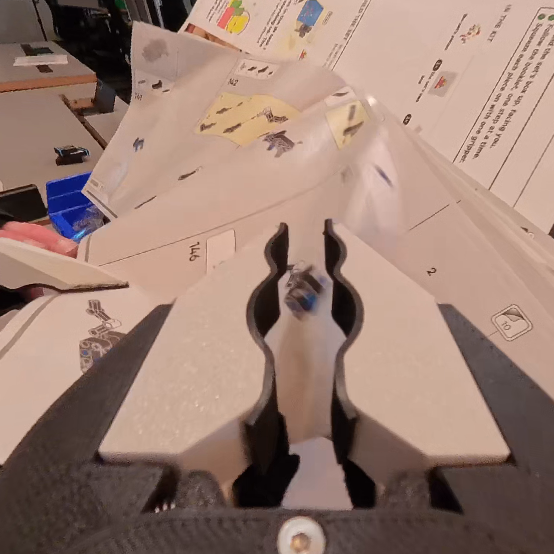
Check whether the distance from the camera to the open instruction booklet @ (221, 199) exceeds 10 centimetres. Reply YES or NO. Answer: YES
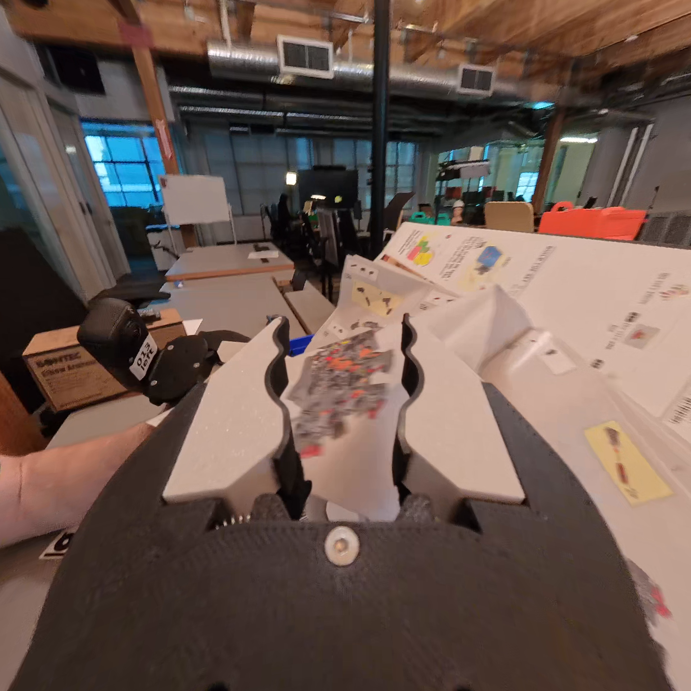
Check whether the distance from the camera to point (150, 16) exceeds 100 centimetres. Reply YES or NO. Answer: YES
